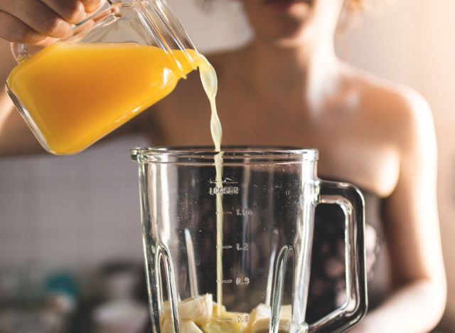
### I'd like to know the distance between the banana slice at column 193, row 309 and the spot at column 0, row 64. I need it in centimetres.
roughly 32.5 cm

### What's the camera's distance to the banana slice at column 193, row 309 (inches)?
Somewhere near 23.9 in.

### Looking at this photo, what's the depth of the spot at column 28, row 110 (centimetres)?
Its depth is about 62.9 cm.

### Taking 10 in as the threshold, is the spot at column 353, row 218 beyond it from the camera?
yes

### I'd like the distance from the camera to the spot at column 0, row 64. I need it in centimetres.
The spot at column 0, row 64 sits about 78.6 cm away.

